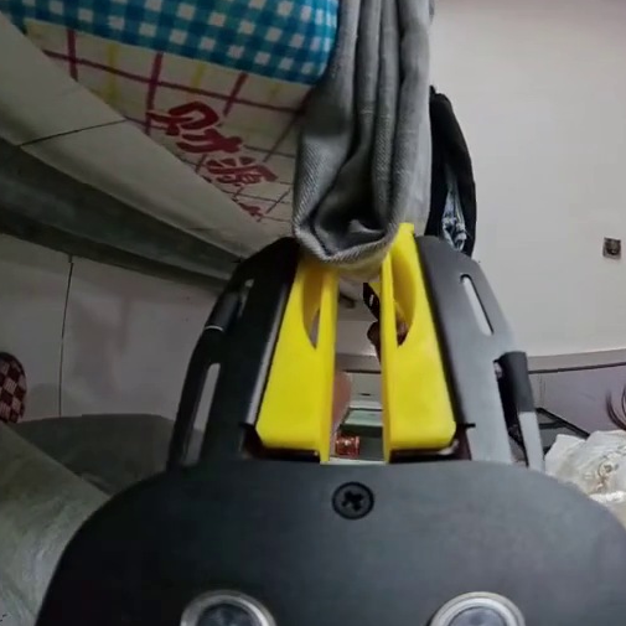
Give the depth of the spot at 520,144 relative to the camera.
Approx. 1206 millimeters
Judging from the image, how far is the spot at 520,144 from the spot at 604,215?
Approx. 500 millimeters
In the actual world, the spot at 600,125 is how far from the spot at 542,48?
Approx. 497 millimeters
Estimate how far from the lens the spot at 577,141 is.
Approx. 1118 millimeters
